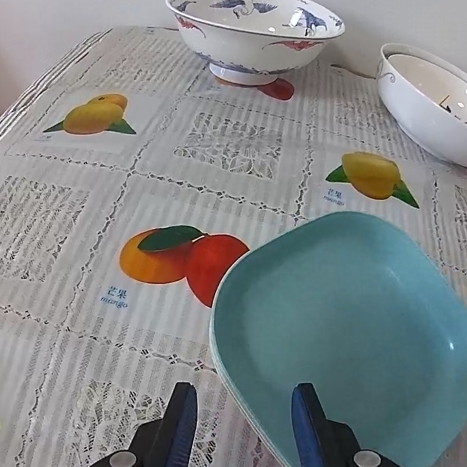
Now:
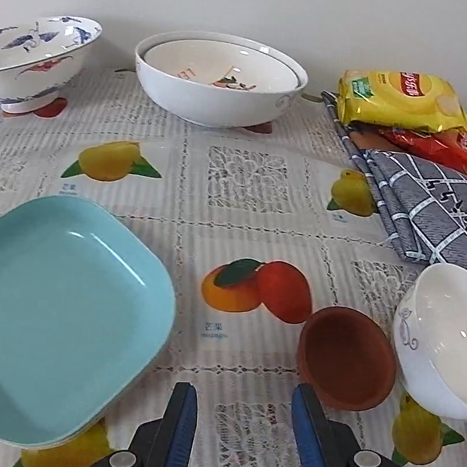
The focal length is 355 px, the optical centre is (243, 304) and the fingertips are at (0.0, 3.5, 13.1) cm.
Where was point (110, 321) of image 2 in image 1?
[411, 363]
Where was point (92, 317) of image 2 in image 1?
[395, 357]
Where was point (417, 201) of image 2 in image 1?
out of view
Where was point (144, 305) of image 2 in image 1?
[448, 351]
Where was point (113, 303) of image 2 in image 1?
[413, 345]
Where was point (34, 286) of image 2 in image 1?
[333, 312]
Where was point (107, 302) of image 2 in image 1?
[408, 342]
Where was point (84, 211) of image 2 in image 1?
[395, 241]
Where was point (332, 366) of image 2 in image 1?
out of view
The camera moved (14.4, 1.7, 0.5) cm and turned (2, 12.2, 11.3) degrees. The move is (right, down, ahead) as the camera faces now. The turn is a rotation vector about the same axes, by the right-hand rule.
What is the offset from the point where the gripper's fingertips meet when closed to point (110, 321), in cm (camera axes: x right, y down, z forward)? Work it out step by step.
In image 1: (411, 363)
Lens distortion: too large to triangulate
Depth ≈ 20.7 cm
Right of the camera ≈ -8.2 cm
Down from the camera ≈ 1.0 cm
Offset = (right, down, depth) - fingertips = (-8.2, 1.0, 20.7) - (0.0, 3.5, 13.1) = (-8.2, -2.5, 7.6) cm
Between the fingers? no
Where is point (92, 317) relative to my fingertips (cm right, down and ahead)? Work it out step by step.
In image 1: (395, 357)
Lens distortion: too large to triangulate
Depth ≈ 20.5 cm
Right of the camera ≈ -9.4 cm
Down from the camera ≈ 0.8 cm
Offset = (right, down, depth) - fingertips = (-9.4, 0.8, 20.5) - (0.0, 3.5, 13.1) = (-9.4, -2.7, 7.4) cm
Between the fingers? no
